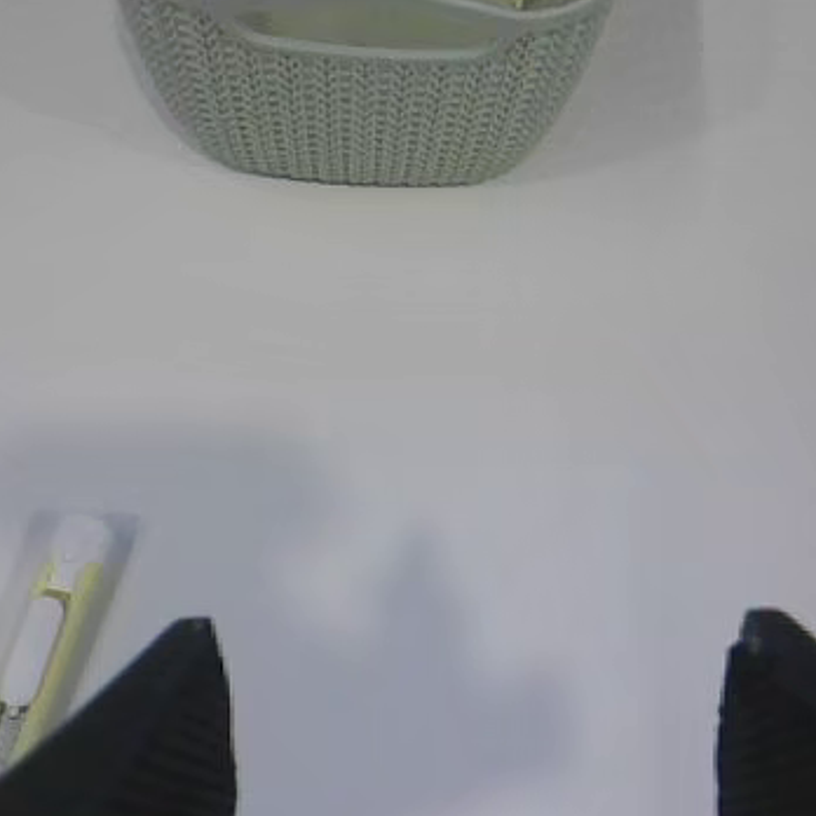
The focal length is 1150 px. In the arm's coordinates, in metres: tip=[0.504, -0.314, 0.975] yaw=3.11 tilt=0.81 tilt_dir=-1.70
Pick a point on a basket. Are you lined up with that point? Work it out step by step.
Basket: pixel (277, 104)
Spot straight below the gripper: (385, 781)
Error right in the image ≈ -0.036 m
Error up in the image ≈ 0.187 m
Image right, in the arm's axes = (cos(yaw), sin(yaw)) = (cos(3.11), sin(3.11)) = (-1.000, 0.032)
Image up, in the arm's axes = (-sin(yaw), cos(yaw)) = (-0.032, -1.000)
Move = error right × image right + error up × image up = -0.036 × (-1.000, 0.032) + 0.187 × (-0.032, -1.000) = (0.030, -0.188) m
New position = tip + move = (0.504, -0.314) + (0.030, -0.188) = (0.534, -0.502) m
Length of the move = √(0.030² + (-0.188)²) = 0.190 m
Lined up (within 0.02 m)? 0.190 ≥ 0.02, so no
